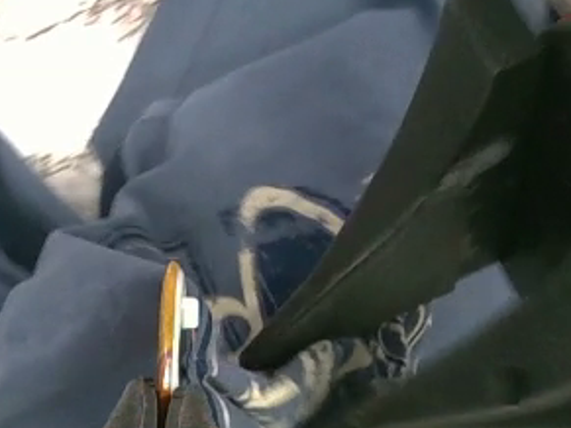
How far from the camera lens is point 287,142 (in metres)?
0.275

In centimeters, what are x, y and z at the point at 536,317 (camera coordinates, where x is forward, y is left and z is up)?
(14.5, -4.6, -1.9)

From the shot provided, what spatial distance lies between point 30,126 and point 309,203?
10.6 cm

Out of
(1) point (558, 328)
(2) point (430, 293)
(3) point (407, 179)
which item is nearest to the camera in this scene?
(1) point (558, 328)

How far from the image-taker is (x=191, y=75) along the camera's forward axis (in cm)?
29.8

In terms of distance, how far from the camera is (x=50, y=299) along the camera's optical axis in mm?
179

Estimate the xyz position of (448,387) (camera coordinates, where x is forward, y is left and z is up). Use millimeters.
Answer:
(166, -35, -37)

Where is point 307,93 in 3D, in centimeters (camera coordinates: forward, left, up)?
(28.9, -0.7, 4.3)

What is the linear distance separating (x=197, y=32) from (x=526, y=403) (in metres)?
0.200

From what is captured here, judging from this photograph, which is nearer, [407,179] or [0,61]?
[407,179]

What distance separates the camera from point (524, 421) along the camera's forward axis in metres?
0.170

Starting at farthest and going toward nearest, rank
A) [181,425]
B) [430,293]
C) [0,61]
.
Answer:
[0,61], [430,293], [181,425]

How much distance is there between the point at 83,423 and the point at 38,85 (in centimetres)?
14.9

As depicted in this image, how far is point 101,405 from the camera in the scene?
0.172 metres

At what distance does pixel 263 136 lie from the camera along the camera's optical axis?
27.2 cm

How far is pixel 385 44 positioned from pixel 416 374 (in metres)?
0.177

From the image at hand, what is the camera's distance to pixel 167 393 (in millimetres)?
134

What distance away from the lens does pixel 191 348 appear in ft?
0.512

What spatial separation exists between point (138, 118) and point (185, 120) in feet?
0.084

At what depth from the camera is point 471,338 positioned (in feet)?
0.529

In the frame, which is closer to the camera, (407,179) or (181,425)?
(181,425)

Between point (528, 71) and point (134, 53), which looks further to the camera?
point (134, 53)

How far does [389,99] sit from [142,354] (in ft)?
0.553
